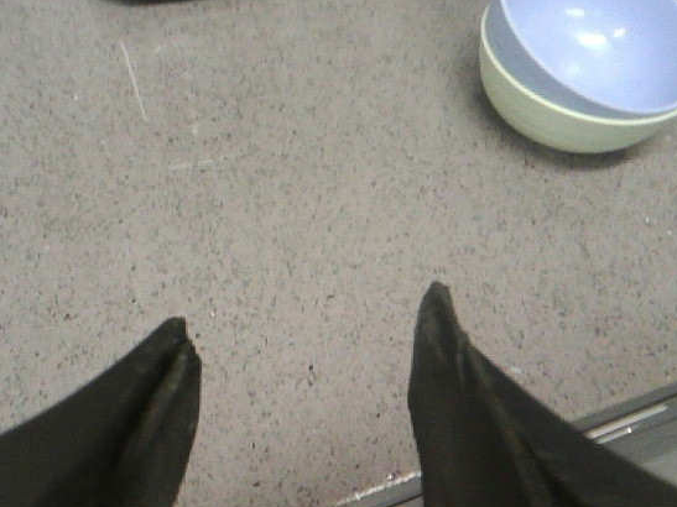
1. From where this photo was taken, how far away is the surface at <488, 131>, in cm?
40 centimeters.
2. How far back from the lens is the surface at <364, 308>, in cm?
33 centimeters.
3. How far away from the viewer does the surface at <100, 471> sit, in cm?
7 centimeters.
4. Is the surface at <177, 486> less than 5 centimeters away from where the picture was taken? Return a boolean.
False
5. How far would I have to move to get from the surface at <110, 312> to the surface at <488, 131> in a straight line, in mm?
260 millimeters.
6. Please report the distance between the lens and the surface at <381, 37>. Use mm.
449 millimeters.
